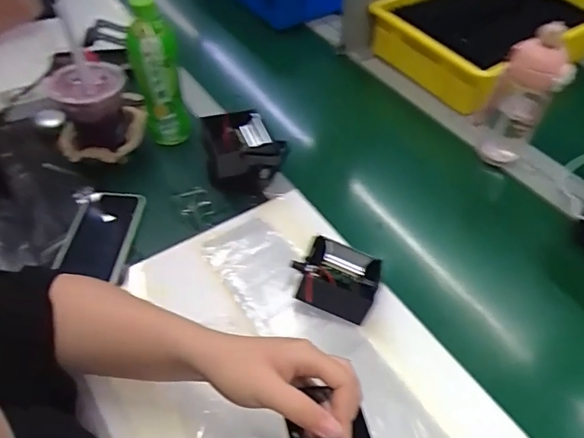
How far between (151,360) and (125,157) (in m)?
0.337

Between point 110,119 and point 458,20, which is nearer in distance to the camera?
point 110,119

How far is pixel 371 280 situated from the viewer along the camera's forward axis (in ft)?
1.759

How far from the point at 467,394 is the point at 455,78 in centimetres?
47.8

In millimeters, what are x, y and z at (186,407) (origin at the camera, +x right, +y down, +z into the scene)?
(-101, 181, 451)

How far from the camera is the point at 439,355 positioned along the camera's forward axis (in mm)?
513

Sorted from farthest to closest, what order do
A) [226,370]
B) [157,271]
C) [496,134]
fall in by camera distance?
[496,134]
[157,271]
[226,370]

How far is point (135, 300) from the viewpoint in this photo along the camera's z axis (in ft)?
1.400

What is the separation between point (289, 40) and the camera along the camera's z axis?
2.963 ft

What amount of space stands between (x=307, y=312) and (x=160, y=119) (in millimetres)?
321

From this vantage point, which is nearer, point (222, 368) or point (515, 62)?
point (222, 368)

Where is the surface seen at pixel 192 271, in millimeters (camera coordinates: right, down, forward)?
(-116, 62, 549)

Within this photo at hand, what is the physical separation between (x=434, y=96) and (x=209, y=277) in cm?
50.6

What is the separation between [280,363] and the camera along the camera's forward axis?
354mm

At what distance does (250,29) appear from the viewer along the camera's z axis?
95.5 cm

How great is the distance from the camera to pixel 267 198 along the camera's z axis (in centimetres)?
63.9

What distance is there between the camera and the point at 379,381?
1.551ft

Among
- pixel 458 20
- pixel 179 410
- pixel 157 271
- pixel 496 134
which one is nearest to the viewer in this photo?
pixel 179 410

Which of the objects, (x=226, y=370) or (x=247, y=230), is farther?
(x=247, y=230)

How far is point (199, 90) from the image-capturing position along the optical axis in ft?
2.583

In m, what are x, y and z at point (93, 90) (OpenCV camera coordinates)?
(-0.242, -0.157, 0.574)

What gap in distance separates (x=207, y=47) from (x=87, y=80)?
3.331 ft
